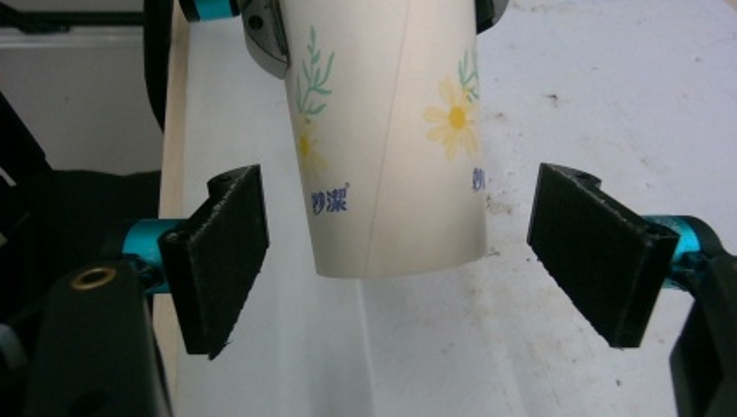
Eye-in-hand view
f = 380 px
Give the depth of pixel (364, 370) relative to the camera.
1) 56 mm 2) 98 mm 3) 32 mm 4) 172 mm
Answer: 4) 172 mm
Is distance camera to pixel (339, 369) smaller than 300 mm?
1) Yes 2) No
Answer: 1) Yes
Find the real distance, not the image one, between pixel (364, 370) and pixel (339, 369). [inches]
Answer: 0.4 in
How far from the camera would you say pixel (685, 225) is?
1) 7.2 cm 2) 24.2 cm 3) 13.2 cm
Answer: 1) 7.2 cm
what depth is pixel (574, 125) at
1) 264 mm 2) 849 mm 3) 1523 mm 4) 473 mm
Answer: 1) 264 mm
